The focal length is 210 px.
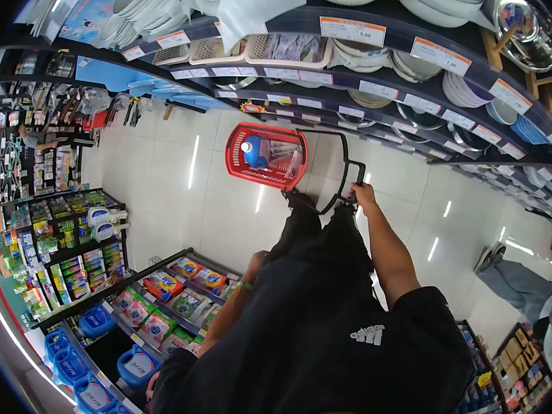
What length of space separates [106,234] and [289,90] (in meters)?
2.536

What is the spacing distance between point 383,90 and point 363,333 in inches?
19.13

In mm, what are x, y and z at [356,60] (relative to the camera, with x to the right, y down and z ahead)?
(154, -286, 318)

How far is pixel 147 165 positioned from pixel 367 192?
2304 mm

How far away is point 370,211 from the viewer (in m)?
0.559

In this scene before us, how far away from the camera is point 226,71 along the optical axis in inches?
19.86

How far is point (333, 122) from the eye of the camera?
976 mm

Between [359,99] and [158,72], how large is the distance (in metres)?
0.713

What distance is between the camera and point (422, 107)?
1.245ft

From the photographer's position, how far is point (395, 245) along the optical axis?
1.402ft

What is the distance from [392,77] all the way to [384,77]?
0.068 feet

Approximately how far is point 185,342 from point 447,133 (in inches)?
63.32

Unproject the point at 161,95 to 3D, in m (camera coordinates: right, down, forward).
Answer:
(-0.723, -0.689, 1.047)

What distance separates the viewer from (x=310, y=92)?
2.155 ft

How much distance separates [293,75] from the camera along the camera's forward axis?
457 millimetres

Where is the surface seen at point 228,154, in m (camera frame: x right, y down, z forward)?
(-0.278, -0.304, 1.198)

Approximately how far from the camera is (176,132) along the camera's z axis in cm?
176.0

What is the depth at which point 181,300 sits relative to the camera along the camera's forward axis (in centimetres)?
128.5
